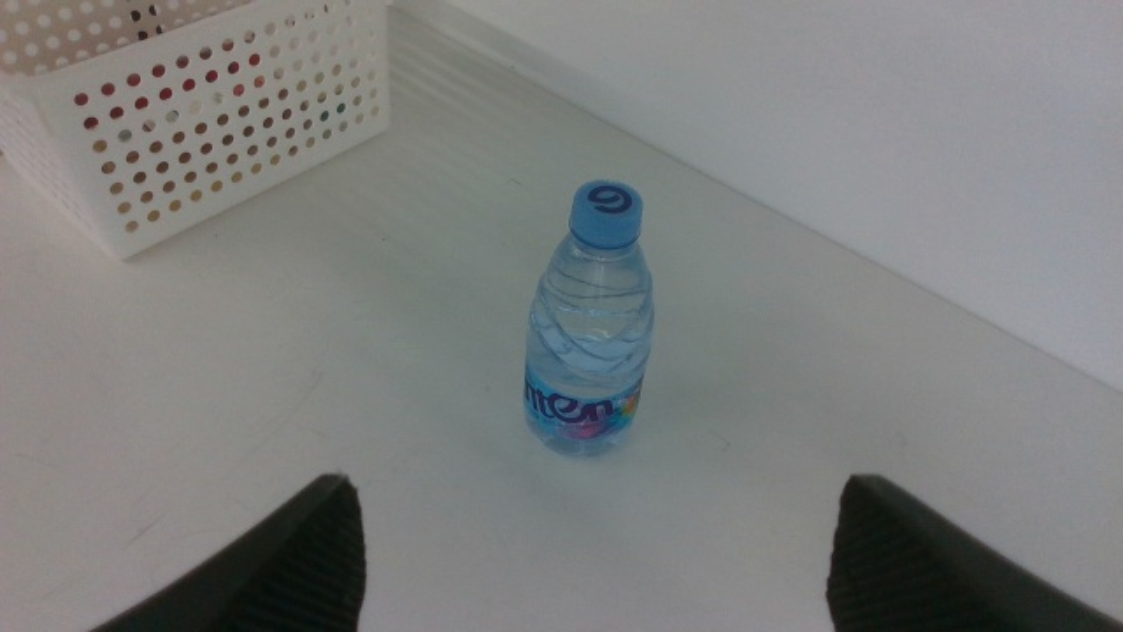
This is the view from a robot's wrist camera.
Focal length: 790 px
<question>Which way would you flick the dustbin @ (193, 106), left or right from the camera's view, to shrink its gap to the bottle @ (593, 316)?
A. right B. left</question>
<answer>A. right</answer>
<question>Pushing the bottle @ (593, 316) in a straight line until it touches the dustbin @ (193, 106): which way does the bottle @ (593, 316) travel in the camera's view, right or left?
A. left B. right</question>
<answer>A. left</answer>
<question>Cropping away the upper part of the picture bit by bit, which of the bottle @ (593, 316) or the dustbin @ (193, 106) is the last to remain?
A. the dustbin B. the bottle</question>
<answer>B. the bottle</answer>
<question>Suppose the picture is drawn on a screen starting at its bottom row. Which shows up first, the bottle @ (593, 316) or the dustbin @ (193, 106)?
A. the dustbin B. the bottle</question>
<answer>B. the bottle</answer>
